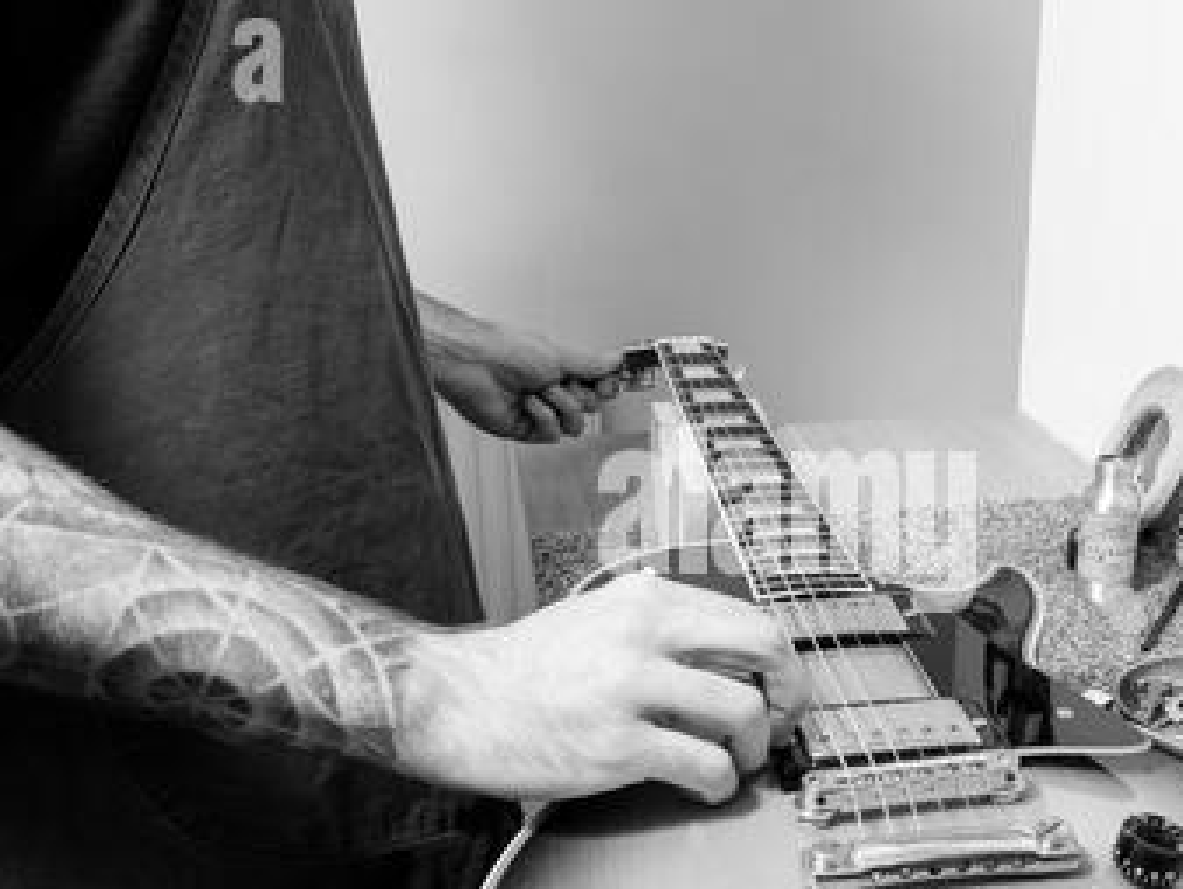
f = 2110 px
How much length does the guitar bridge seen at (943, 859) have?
Roughly 0.101 m.
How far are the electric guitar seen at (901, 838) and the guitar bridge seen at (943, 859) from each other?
Roughly 0.025 m.
